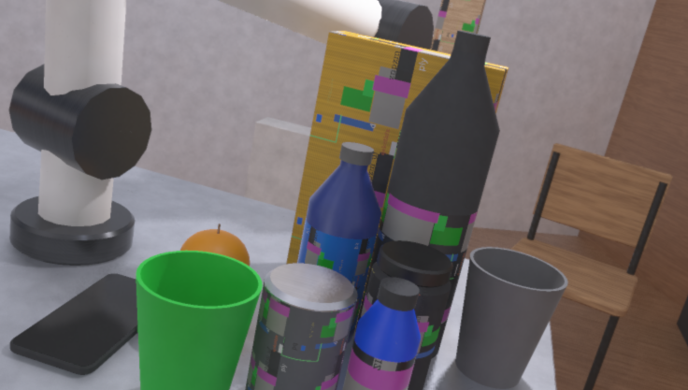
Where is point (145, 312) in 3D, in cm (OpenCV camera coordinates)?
(-13.9, 8.2, 45.8)

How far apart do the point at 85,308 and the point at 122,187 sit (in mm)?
359

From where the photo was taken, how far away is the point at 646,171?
2383 mm

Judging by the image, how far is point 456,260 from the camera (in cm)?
62.1

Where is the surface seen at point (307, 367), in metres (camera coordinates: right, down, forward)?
(-0.028, 0.129, 0.496)

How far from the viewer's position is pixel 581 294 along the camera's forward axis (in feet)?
7.175

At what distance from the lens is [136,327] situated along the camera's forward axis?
23.21 inches

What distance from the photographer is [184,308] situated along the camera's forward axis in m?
0.441

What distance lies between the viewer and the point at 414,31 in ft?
2.773

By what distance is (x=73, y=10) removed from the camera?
626mm

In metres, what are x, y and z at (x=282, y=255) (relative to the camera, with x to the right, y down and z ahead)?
(-0.076, 0.076, 0.820)

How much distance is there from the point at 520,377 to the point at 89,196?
0.476 m

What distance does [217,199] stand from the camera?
962 millimetres

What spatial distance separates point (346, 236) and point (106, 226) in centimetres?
28.5

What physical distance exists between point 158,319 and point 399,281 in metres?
0.182

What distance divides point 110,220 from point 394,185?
0.331m

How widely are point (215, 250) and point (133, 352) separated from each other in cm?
12.9

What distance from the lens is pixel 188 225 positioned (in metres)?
0.850
